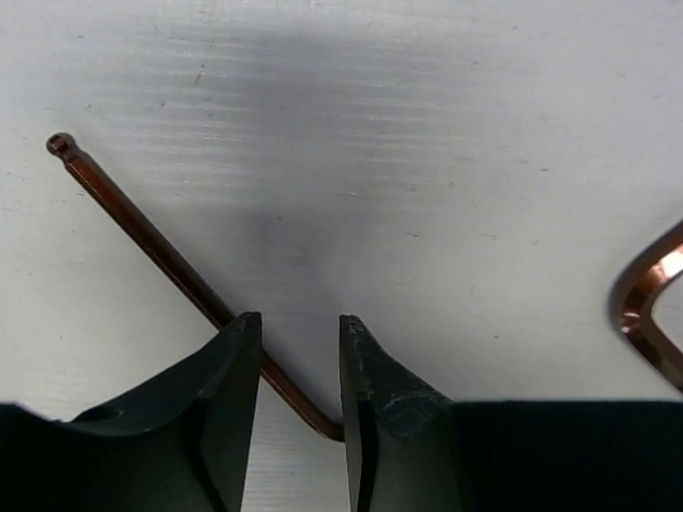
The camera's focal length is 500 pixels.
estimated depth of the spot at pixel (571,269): 6.4 in
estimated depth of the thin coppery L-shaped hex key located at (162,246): 5.8 in
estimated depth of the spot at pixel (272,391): 7.0 in
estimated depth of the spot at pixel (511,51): 5.2 in
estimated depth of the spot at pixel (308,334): 6.6 in
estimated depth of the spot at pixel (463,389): 7.2 in
